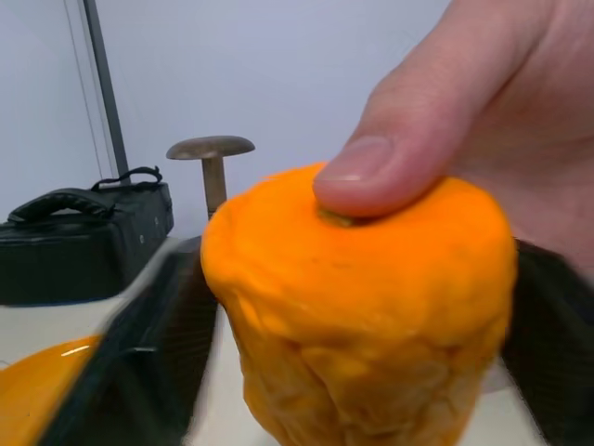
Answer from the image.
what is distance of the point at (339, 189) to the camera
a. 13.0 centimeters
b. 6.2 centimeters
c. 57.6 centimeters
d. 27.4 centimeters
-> b
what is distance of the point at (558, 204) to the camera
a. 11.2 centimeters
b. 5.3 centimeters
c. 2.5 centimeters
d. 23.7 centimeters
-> a
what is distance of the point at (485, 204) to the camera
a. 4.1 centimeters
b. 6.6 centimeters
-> b
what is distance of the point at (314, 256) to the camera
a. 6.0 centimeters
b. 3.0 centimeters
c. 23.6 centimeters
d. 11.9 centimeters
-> a
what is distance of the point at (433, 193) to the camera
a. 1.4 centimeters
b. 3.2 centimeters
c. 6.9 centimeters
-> c
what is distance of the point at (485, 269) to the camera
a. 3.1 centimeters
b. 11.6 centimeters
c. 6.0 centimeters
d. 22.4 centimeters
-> c
